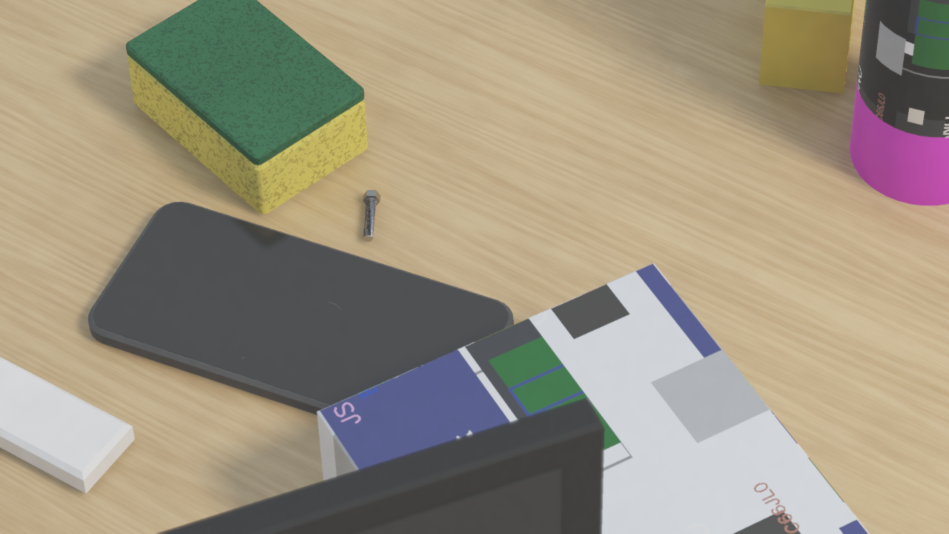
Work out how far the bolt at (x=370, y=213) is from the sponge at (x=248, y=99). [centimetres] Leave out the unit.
6.7
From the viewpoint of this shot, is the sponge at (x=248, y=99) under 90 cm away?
no
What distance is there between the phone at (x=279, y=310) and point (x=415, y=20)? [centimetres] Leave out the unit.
17.5
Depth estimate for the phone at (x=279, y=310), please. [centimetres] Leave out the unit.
116.1
